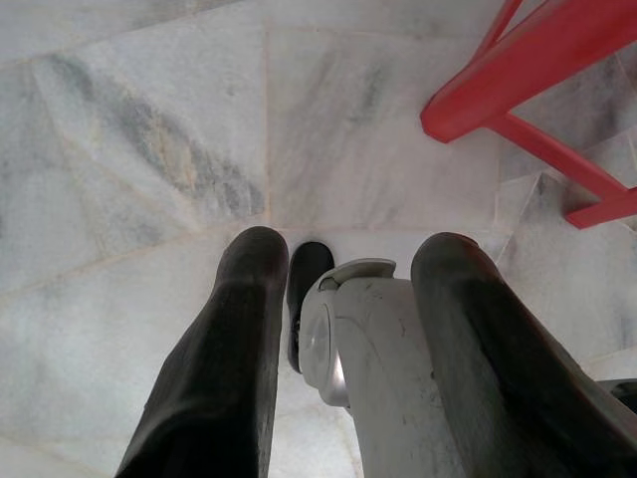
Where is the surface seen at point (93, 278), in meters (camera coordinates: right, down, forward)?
(-0.338, 0.058, 0.609)

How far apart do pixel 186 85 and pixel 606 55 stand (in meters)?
0.536

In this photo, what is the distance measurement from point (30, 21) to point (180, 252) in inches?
16.25

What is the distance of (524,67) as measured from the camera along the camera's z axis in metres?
0.433

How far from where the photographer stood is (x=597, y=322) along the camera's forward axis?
67.6cm

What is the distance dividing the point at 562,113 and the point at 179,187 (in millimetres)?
637

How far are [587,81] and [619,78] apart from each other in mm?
56

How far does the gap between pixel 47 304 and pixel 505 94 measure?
693 millimetres

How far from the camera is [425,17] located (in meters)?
0.656

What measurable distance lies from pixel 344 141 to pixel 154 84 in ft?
0.998

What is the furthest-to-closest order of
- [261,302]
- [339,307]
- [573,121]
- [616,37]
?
[573,121] > [616,37] > [339,307] > [261,302]

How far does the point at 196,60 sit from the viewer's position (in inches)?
24.58

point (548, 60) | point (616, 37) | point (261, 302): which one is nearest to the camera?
point (261, 302)

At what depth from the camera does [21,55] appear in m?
0.608

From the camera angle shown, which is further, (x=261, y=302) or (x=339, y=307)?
(x=339, y=307)

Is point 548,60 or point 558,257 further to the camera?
point 558,257

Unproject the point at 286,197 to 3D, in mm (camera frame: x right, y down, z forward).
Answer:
(-50, -65, 628)

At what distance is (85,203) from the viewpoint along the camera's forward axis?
0.610 metres

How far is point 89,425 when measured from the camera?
60.5 centimetres

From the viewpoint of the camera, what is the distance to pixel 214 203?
620 mm

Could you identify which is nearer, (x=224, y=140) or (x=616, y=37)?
(x=616, y=37)

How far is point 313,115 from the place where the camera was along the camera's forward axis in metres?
0.636

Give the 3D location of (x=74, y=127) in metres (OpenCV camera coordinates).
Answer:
(-0.369, -0.169, 0.611)
